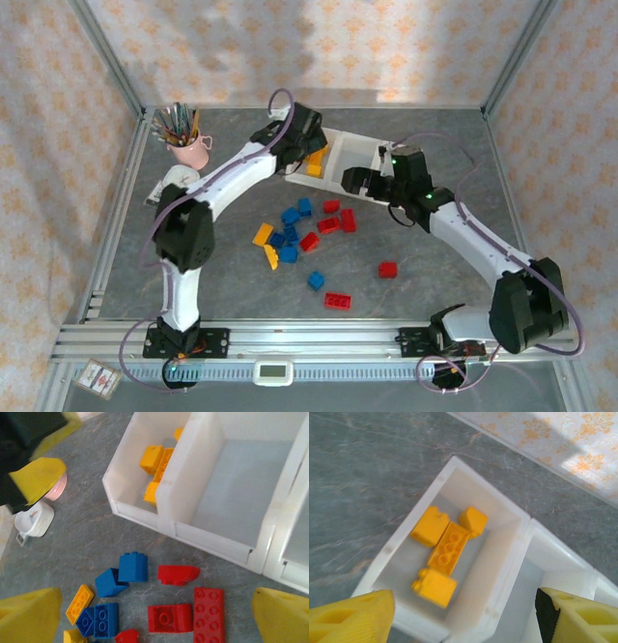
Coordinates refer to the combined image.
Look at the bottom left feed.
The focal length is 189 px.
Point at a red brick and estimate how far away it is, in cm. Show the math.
Location: (163, 618)
Endpoints: (148, 620), (192, 618)
Apparent span = sqrt((192 - 148)^2 + (620 - 618)^2) = 44 px
Physical span ≈ 5.9 cm
Depth = focal length * physical span / apparent span = 189 * 5.9 / 44 = 25.3 cm
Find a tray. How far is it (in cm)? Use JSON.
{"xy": [212, 539], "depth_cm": 21.1}
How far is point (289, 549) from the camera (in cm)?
20.4
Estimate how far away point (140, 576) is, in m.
0.28
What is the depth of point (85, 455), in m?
0.50
